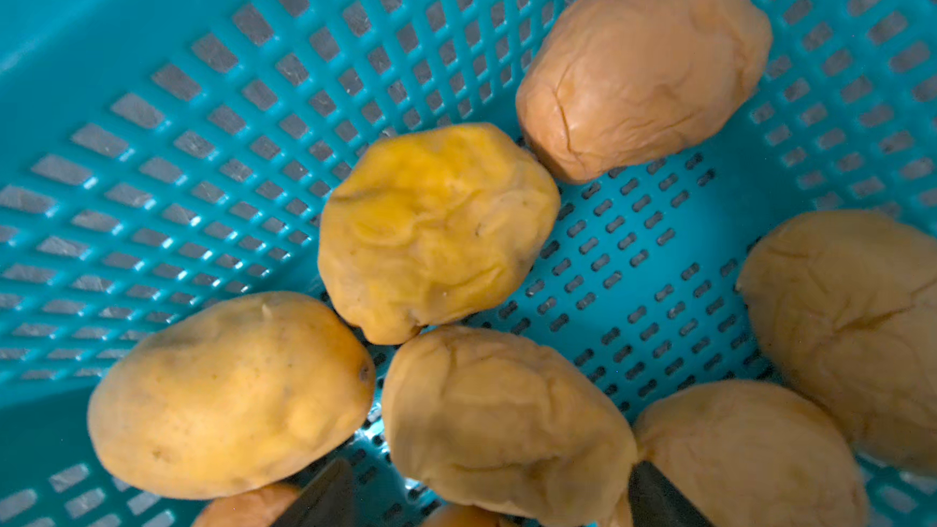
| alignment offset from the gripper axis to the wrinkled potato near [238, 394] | 7.7cm left, 1.0cm up. |
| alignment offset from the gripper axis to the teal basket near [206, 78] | 6.8cm left, 8.8cm up. |
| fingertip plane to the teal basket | 3.0cm. |
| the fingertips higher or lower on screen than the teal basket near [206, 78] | Lower. |
